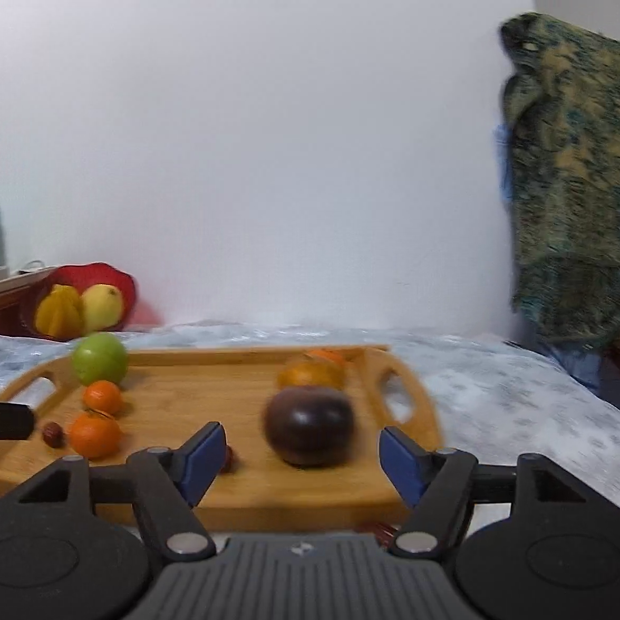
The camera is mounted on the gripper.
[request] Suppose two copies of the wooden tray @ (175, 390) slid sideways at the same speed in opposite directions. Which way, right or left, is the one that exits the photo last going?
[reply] Right
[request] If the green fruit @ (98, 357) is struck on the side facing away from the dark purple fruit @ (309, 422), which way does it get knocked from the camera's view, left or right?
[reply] Right
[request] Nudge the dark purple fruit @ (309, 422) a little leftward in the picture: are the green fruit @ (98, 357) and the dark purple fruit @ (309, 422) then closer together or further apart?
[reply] Closer together
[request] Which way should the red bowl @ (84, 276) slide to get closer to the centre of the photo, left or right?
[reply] Right
